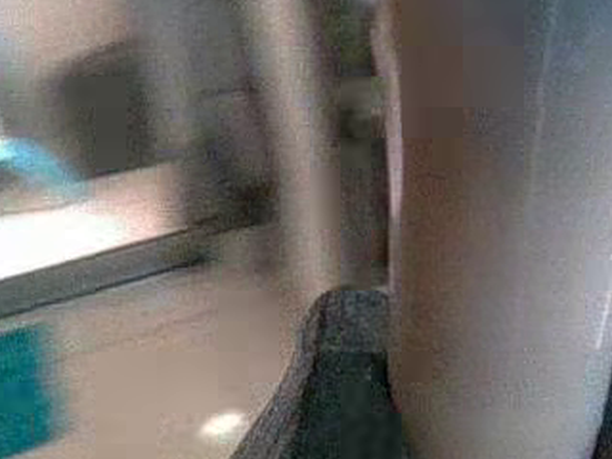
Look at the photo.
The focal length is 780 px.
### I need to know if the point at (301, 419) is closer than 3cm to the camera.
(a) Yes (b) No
b

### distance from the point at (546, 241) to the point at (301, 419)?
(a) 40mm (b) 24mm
b

